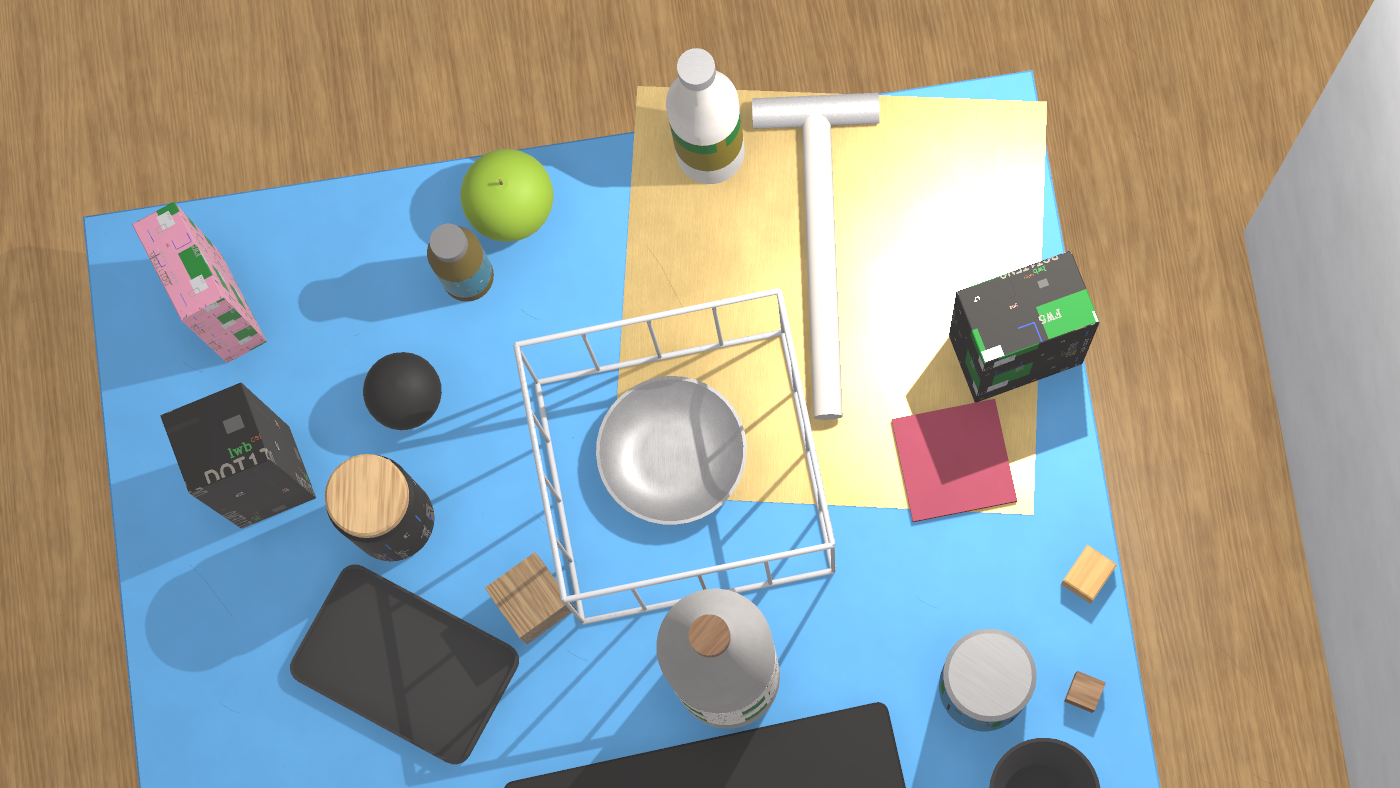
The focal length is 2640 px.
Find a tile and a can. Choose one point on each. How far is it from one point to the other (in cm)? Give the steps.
Tile: pixel (954, 460), depth: about 224.4 cm
Can: pixel (987, 679), depth: about 210.2 cm
Gap across the image: about 17.1 cm
Depth gap = 224.4 - 210.2 = 14.2 cm
Straight-line distance = sqrt(gap across the image^2 + depth gap^2) = sqrt(17.1^2 + 14.2^2) = 22.2 cm
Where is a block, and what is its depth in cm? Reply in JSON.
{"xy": [1084, 691], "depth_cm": 218.0}
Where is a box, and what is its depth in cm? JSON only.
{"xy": [238, 456], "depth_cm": 209.2}
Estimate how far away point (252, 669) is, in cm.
224.7
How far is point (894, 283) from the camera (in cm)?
228.3
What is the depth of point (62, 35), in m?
3.181
